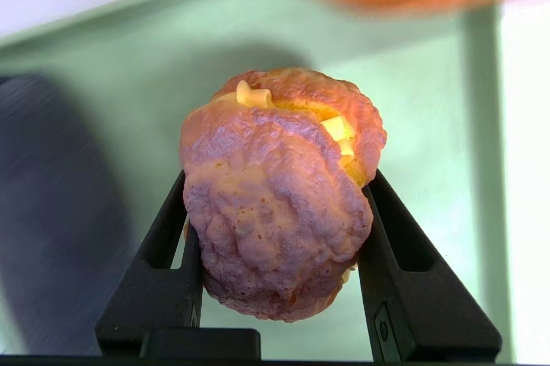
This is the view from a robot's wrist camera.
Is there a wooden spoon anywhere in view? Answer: No, there is no wooden spoon in view.
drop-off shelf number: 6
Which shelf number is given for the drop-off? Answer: The drop-off shelf number is 6.
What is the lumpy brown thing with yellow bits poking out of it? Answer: A bread roll or filled bun
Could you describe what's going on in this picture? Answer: A black two-fingered gripper is holding a lumpy, golden-brown bread-like item with yellow bits showing through a split in its top. Below it is a pale green surface that looks like a tray. A blurry dark shape sits at the left, and part of something orange shows at the top edge.
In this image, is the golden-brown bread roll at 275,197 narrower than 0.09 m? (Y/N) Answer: Y
